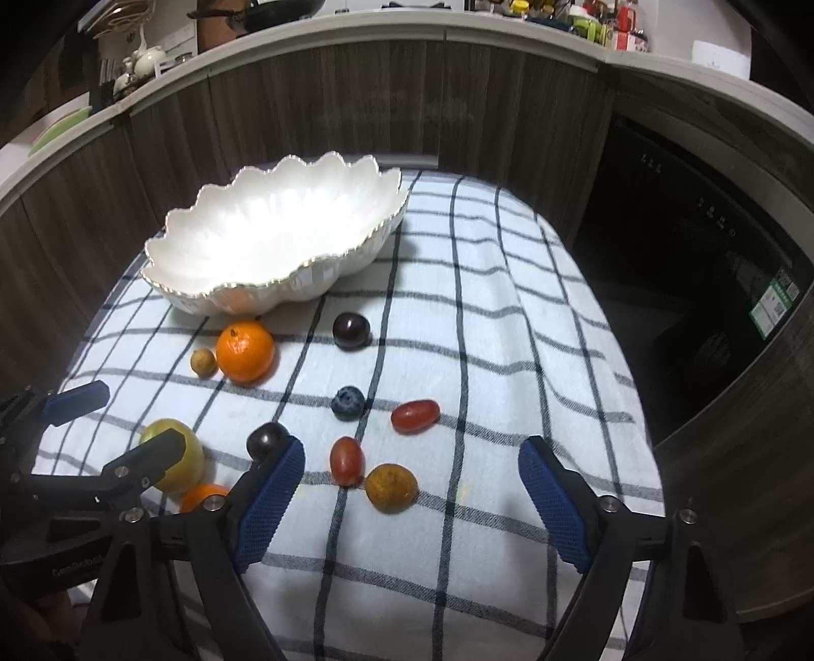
<question>Suppose the black dishwasher is moved to where the blueberry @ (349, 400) now sits. Which way does it go in the image, right or left?
(a) left
(b) right</question>
<answer>a</answer>
<question>Which way, leftward or rightward in the camera's view, must the blueberry be slid to knock into the black dishwasher?
(a) leftward
(b) rightward</question>
<answer>b</answer>
<question>Which is nearer to bumping into the top border of the picture: the black dishwasher or the blueberry?
(a) the black dishwasher
(b) the blueberry</question>
<answer>a</answer>
<question>With view-space z negative in front of the camera, would the blueberry or the black dishwasher have a z of greater magnitude? Pick the blueberry or the black dishwasher.
(a) the black dishwasher
(b) the blueberry</question>
<answer>a</answer>
<question>Pulled directly away from the camera, would the blueberry lead the way ahead of the black dishwasher?
(a) no
(b) yes</question>
<answer>a</answer>
